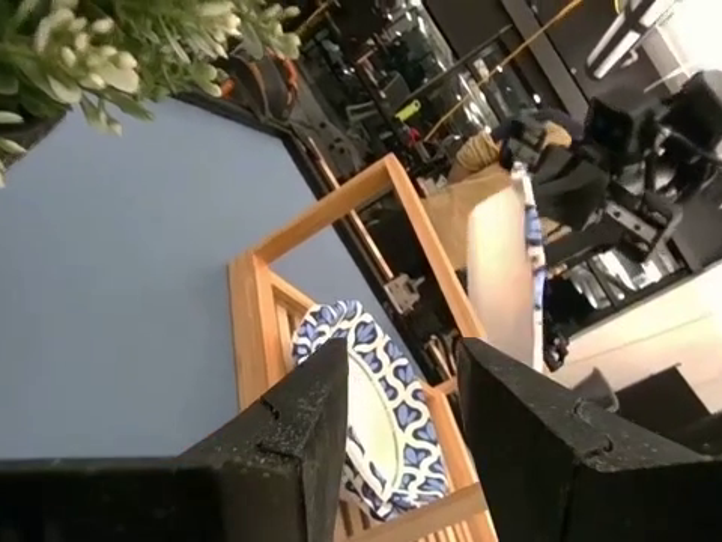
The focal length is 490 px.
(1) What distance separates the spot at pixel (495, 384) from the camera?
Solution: 8.3 cm
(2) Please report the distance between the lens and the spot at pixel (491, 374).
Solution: 8.5 cm
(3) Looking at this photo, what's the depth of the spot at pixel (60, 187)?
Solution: 29.0 cm
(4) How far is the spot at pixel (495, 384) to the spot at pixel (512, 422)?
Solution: 0.8 cm
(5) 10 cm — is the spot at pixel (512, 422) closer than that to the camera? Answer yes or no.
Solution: yes
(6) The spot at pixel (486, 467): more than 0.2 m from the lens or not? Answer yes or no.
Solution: no
